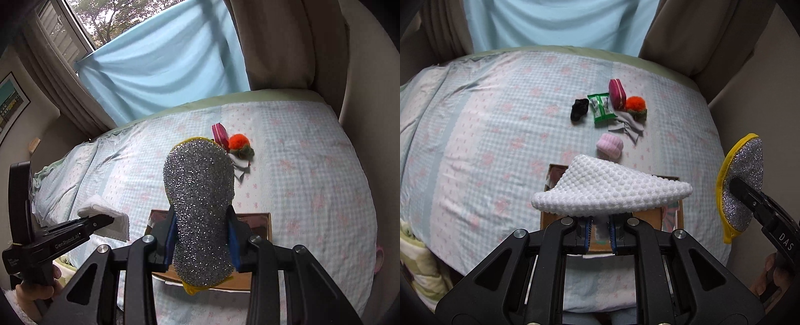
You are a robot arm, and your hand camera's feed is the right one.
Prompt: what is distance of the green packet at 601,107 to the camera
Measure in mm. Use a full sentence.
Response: From where the picture was taken, the green packet at 601,107 is about 471 mm away.

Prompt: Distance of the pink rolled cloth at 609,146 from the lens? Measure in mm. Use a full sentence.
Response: From where the picture was taken, the pink rolled cloth at 609,146 is about 417 mm away.

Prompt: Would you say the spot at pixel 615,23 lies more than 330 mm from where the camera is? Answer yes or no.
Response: Yes.

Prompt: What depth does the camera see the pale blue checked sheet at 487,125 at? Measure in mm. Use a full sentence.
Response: The depth of the pale blue checked sheet at 487,125 is 418 mm.

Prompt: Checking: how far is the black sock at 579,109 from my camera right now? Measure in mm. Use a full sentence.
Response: The range from the camera to the black sock at 579,109 is 457 mm.

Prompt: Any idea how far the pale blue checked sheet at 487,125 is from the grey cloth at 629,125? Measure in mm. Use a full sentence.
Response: The actual distance between the pale blue checked sheet at 487,125 and the grey cloth at 629,125 is close to 486 mm.

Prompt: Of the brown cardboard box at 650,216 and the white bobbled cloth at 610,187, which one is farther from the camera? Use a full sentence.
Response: Comparing how far the white bobbled cloth at 610,187 and the brown cardboard box at 650,216 are from the camera, the farther is the brown cardboard box.

